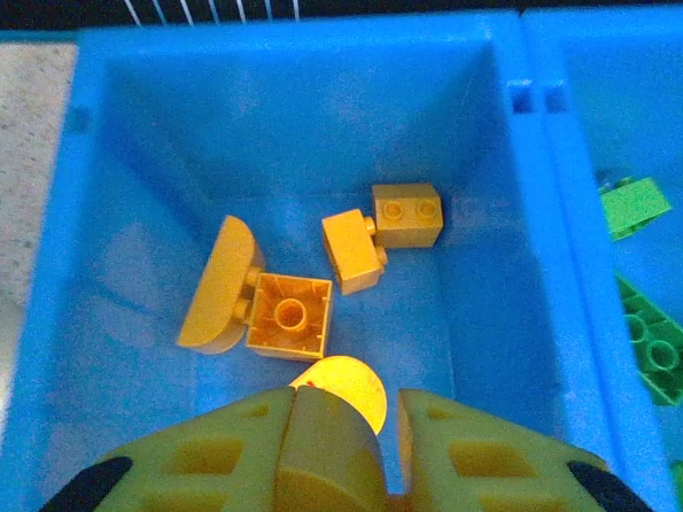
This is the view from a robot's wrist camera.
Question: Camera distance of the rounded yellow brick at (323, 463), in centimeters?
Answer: 6.8cm.

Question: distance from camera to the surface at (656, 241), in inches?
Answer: Roughly 9.4in.

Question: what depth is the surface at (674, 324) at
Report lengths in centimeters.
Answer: Estimated at 20.1cm.

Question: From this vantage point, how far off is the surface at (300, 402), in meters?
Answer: The camera is 0.084m from the surface at (300, 402).

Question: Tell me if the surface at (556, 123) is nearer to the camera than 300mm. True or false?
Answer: True.

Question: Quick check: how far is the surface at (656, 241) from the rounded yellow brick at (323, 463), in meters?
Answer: I get 0.245m.

